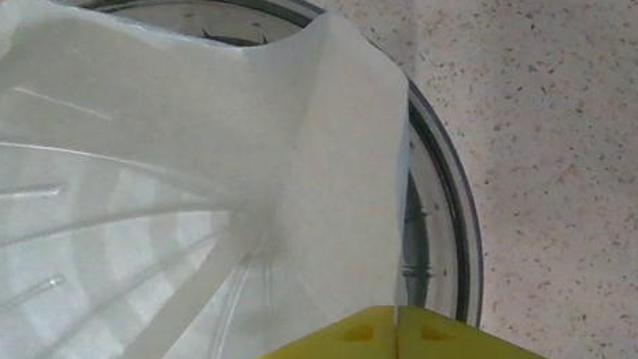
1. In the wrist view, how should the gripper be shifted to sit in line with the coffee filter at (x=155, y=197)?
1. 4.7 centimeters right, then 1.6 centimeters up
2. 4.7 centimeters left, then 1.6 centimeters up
2
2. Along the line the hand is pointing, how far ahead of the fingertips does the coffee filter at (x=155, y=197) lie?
1.9 centimeters
